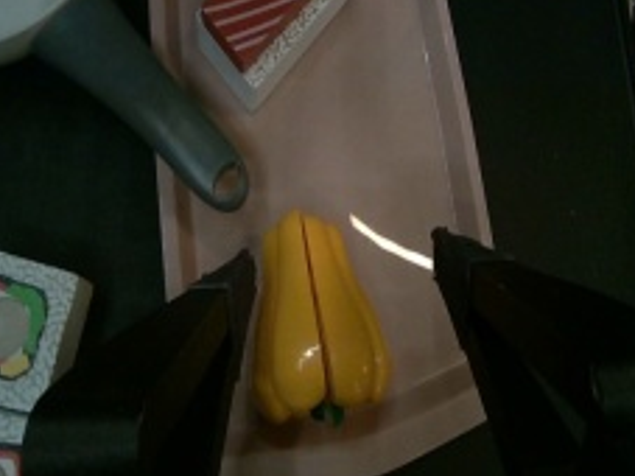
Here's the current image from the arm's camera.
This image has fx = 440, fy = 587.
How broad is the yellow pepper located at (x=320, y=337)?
0.045m

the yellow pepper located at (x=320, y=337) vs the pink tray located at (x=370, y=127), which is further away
the pink tray

